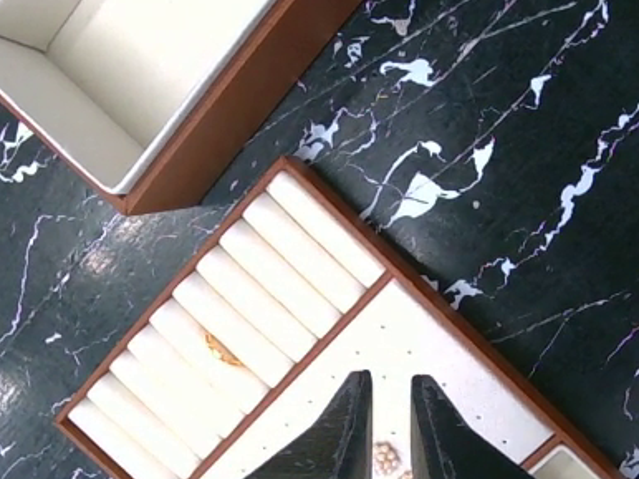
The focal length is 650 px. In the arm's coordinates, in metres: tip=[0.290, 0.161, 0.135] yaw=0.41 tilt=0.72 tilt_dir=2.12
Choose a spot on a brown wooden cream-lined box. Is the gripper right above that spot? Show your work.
Brown wooden cream-lined box: at (143, 29)
Where the gripper would land: (423, 310)
Offset right in the image: about -0.113 m
Offset up in the image: about 0.110 m
Image right, in the arm's axes = (cos(yaw), sin(yaw)) = (cos(0.41), sin(0.41)) = (0.917, 0.399)
Image up, in the arm's axes = (-sin(yaw), cos(yaw)) = (-0.399, 0.917)
Move = offset right * image right + offset up * image up = -0.113 * (0.917, 0.399) + 0.110 * (-0.399, 0.917) = (-0.148, 0.056) m
New position = tip + move = (0.290, 0.161) + (-0.148, 0.056) = (0.142, 0.217) m
Distance to move = sqrt((-0.148)^2 + 0.056^2) = 0.158 m
Lined up (within 0.02 m)? 0.158 >= 0.02, so no
